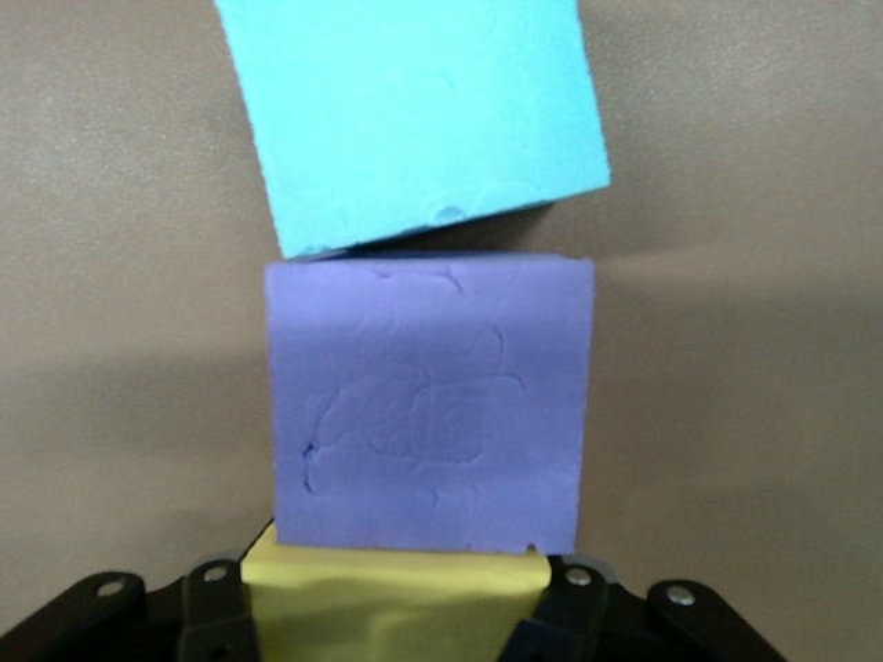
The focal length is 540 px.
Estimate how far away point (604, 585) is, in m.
0.11
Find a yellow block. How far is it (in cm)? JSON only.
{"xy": [393, 608], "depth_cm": 10.9}
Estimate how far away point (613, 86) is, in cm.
14.3
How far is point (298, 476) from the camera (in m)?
0.11
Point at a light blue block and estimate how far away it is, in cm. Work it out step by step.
Pixel: (414, 117)
Opposite edges: (253, 129), (585, 59)
Span in pixels = sqrt((585 - 253)^2 + (129 - 59)^2) = 339 px
Physical span: about 6.0 cm
Distance from the camera = focal length * physical span / span in pixels = 540 * 6.0 / 339 = 9.6 cm
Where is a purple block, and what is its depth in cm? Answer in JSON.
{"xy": [428, 407], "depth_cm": 10.1}
